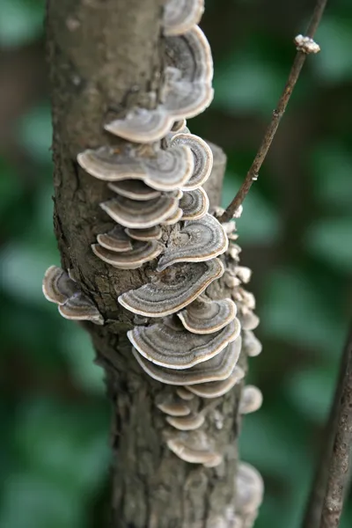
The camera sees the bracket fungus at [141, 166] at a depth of 324 millimetres.
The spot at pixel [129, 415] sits 429 millimetres from the camera.
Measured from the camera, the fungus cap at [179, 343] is 378 millimetres away.
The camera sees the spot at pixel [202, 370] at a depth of 386 millimetres.
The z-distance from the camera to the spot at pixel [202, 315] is 376 millimetres.
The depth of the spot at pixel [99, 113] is 325 millimetres.
